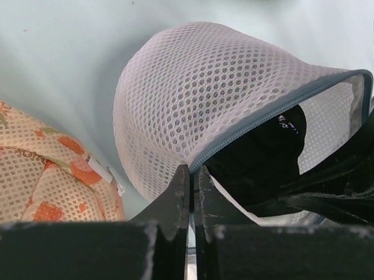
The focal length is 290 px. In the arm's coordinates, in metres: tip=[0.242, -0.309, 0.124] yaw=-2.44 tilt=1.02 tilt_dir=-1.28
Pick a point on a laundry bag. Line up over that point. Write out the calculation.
Laundry bag: pixel (208, 96)
Spot straight below the gripper: (158, 166)
Error right in the picture ≈ 0.013 m
Error up in the picture ≈ 0.040 m
Picture right, in the arm's axes = (cos(yaw), sin(yaw)) = (cos(-2.44), sin(-2.44)) = (-0.764, -0.645)
Picture up, in the arm's axes = (-sin(yaw), cos(yaw)) = (0.645, -0.764)
Move = error right × picture right + error up × picture up = 0.013 × (-0.764, -0.645) + 0.040 × (0.645, -0.764) = (0.016, -0.039) m
New position = tip + move = (0.242, -0.309) + (0.016, -0.039) = (0.258, -0.348) m
Length of the move = √(0.016² + (-0.039)²) = 0.042 m
Already lined up (within 0.02 m)? 0.042 ≥ 0.02, so no
